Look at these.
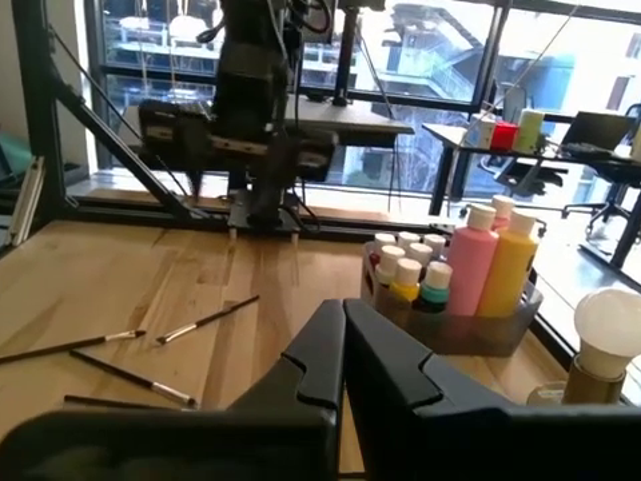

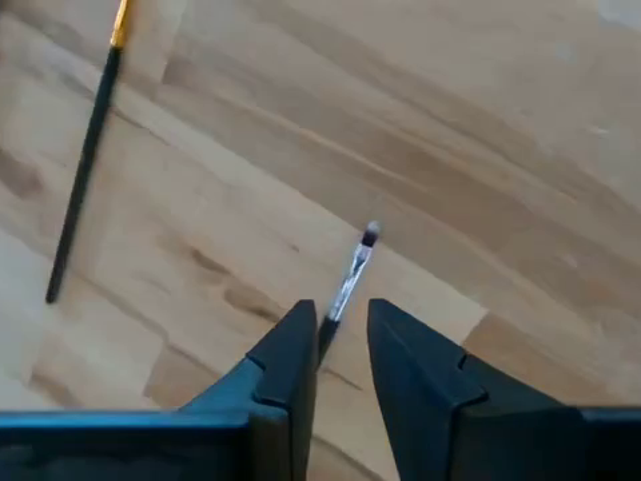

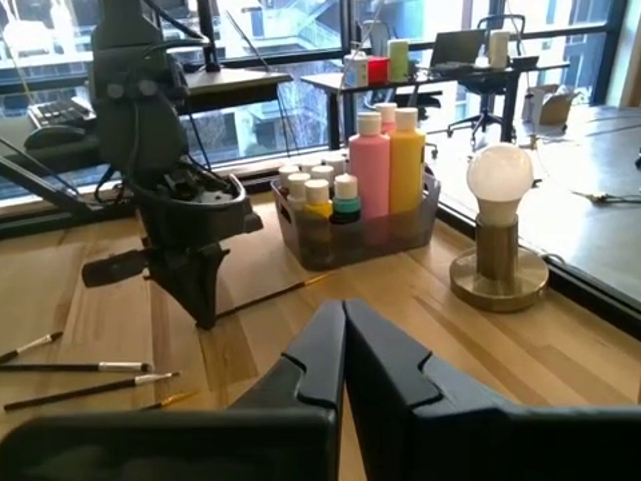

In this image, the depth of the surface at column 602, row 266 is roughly 2027 mm.
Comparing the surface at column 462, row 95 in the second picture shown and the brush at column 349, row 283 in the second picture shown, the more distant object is the brush at column 349, row 283 in the second picture shown.
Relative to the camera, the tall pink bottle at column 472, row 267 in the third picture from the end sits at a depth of 492 mm.
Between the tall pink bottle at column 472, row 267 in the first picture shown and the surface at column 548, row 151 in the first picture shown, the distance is 2245 mm.
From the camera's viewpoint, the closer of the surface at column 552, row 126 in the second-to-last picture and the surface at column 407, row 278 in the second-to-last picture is the surface at column 552, row 126 in the second-to-last picture.
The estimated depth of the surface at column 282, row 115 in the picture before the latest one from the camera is 147 mm.
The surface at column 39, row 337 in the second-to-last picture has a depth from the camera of 219 mm.
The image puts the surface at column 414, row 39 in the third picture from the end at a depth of 3356 mm.
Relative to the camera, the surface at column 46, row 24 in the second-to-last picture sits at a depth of 165 mm.
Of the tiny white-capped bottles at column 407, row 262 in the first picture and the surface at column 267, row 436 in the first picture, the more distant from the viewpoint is the tiny white-capped bottles at column 407, row 262 in the first picture.
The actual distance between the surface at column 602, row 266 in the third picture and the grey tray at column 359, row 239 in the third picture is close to 1964 mm.
